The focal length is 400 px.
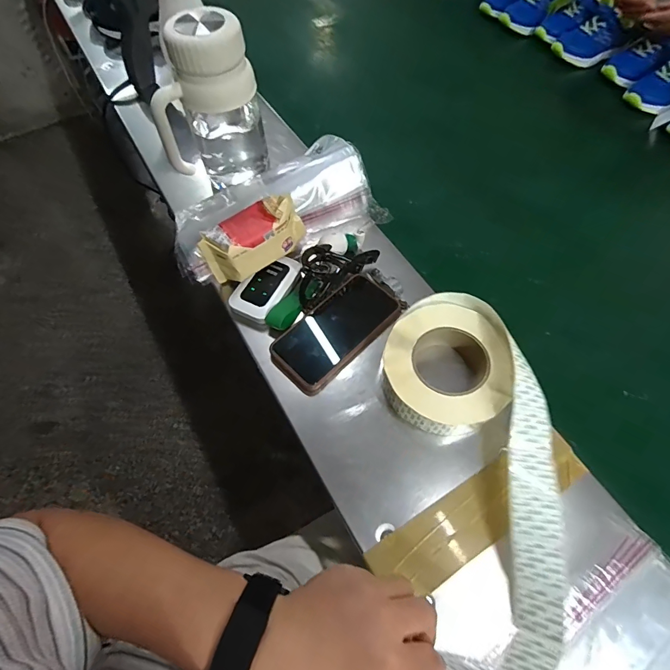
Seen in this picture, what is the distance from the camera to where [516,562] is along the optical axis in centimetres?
35.4

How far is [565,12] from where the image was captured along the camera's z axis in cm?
82.6

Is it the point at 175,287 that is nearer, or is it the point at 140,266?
the point at 175,287

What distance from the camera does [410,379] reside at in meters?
0.431

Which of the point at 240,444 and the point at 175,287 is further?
the point at 175,287

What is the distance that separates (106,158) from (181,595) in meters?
1.638

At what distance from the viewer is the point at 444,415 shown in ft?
1.350

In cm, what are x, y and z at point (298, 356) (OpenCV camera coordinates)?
(-4.2, 2.5, 47.2)

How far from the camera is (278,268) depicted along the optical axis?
527 mm

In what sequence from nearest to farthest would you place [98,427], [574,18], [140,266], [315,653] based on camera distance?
[315,653], [574,18], [98,427], [140,266]

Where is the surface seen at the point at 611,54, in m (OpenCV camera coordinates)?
(0.536, -0.544, 0.784)

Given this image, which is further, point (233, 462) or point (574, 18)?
point (233, 462)

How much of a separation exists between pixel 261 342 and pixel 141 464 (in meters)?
0.844

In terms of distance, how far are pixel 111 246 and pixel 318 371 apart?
1373 millimetres

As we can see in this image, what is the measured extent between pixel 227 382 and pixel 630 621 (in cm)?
99.2

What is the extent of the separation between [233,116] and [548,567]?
65.8 cm

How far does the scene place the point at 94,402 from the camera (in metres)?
1.213

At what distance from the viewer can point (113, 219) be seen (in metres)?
1.497

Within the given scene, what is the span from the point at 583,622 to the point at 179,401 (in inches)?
42.56

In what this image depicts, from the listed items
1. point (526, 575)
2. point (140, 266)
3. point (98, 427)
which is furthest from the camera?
point (140, 266)

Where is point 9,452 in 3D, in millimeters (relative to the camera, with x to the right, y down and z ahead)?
(-907, 328, 1127)

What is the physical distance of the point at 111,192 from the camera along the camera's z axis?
4.864 feet

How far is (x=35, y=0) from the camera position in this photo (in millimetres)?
1680
